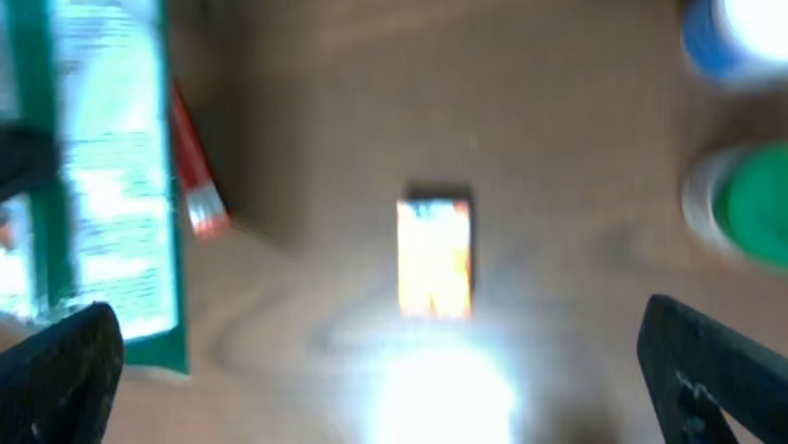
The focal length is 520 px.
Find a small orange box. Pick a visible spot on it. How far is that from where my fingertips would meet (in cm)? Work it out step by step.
Where the fingertips would meet: pixel (368, 344), depth ~ 9.5 cm
Small orange box: pixel (432, 220), depth ~ 36.9 cm
Forward = object depth - fingertip depth = 36.9 - 9.5 = 27.4 cm
Right of the fingertips ~ 4.5 cm
Down from the fingertips ~ 1.2 cm
Distance = sqrt(forward**2 + right**2 + down**2) = sqrt(27.4**2 + 4.5**2 + 1.2**2) = 27.8 cm
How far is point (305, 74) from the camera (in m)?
0.43
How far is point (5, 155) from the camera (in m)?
0.24
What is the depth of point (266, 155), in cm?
44.1
